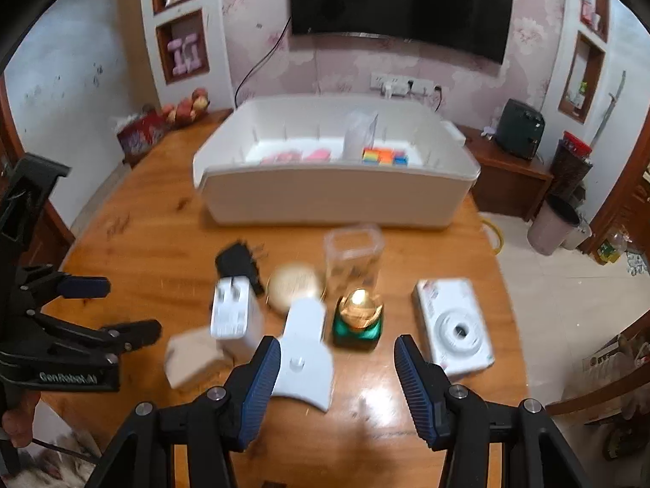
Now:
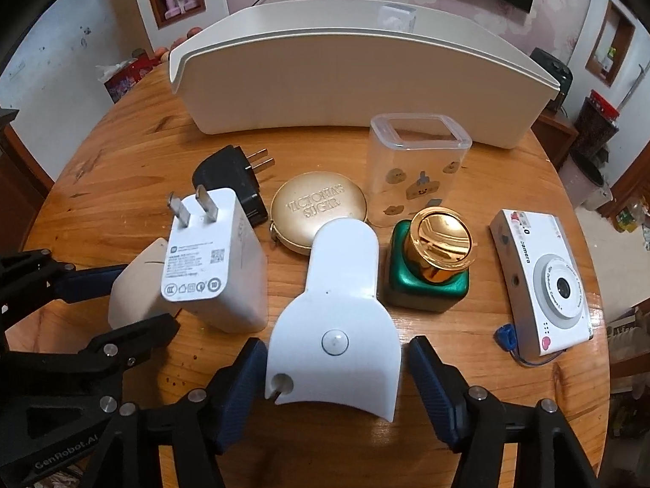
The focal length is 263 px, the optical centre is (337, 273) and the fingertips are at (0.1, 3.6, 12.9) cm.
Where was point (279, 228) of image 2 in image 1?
[271, 300]
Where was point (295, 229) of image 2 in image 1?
[281, 301]
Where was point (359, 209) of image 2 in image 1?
[319, 288]
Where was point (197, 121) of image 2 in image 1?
[213, 215]
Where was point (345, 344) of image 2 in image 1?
[302, 364]
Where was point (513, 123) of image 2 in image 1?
[439, 212]
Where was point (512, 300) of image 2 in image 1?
[423, 341]
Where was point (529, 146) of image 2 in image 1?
[465, 219]
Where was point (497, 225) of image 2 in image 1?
[416, 291]
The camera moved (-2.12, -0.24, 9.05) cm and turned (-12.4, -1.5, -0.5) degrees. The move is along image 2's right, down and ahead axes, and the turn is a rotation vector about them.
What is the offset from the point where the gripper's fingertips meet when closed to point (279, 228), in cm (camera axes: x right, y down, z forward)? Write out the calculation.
Same point in image 1: (271, 300)
Lens distortion: too large to triangulate
Estimated depth ≈ 13.1 cm
Right of the camera = (x - centre x) * depth / focal length = (279 - 337) * 13.1 / 263 = -2.9 cm
Down from the camera = (y - centre y) * depth / focal length = (228 - 273) * 13.1 / 263 = -2.2 cm
From the fingertips = (right, down, depth) - fingertips = (-2.9, -2.2, 13.1) - (0.1, 3.6, 12.9) = (-3.0, -5.8, 0.2) cm
If I closed now, would that point be between the fingertips? no
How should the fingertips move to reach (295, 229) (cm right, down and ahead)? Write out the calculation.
Same point in image 1: (281, 301)
Lens distortion: too large to triangulate
Estimated depth ≈ 12.8 cm
Right of the camera = (x - centre x) * depth / focal length = (295 - 337) * 12.8 / 263 = -2.0 cm
Down from the camera = (y - centre y) * depth / focal length = (229 - 273) * 12.8 / 263 = -2.1 cm
From the fingertips = (right, down, depth) - fingertips = (-2.0, -2.1, 12.8) - (0.1, 3.6, 12.9) = (-2.1, -5.7, -0.1) cm
If I closed now, would that point be between the fingertips? no
